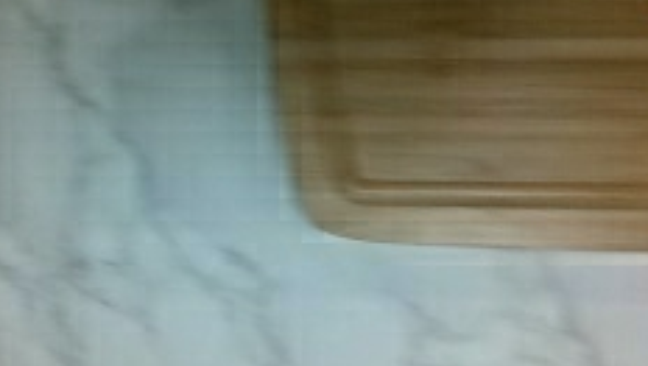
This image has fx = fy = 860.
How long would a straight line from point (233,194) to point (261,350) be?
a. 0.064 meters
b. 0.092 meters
a
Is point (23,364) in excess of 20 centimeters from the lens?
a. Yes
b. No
a
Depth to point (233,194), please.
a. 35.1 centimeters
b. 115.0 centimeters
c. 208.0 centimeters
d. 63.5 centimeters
a
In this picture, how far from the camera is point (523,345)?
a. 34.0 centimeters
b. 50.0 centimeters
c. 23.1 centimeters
a
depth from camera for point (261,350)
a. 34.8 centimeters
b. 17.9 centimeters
a
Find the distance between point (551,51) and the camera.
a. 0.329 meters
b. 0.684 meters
a
